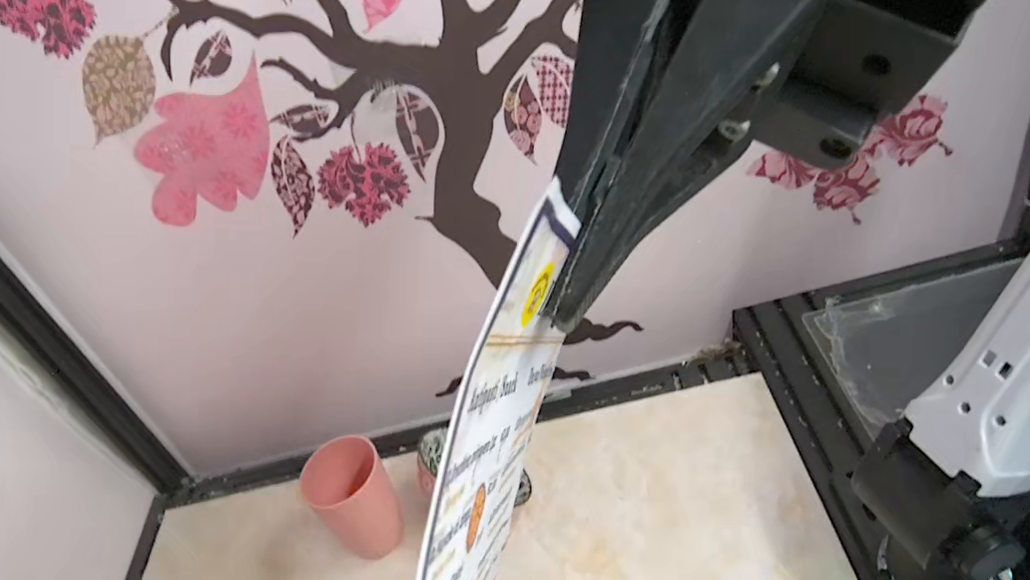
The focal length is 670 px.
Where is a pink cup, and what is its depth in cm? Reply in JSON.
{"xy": [369, 509], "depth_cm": 61.8}
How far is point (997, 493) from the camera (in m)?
0.397
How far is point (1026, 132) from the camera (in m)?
0.642
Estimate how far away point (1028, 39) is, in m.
0.590
